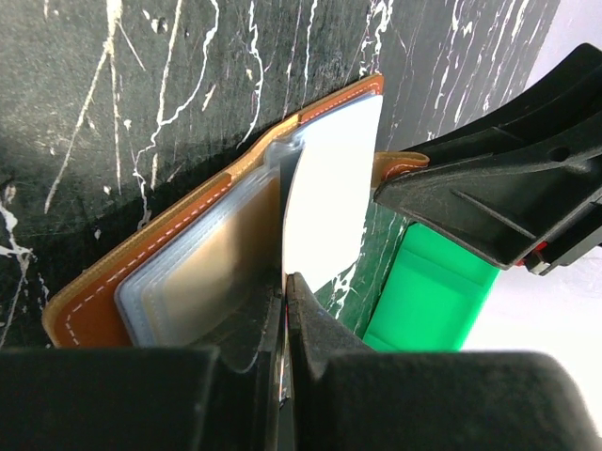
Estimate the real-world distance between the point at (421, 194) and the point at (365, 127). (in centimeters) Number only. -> 5.3
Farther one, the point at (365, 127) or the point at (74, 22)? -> point at (365, 127)
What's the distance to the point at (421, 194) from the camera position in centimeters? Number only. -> 20.1
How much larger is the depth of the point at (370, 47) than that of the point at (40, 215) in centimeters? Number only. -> 8.6
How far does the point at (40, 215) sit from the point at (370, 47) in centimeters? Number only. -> 13.8
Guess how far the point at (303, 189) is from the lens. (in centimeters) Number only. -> 14.7
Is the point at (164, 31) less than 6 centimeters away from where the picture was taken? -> No
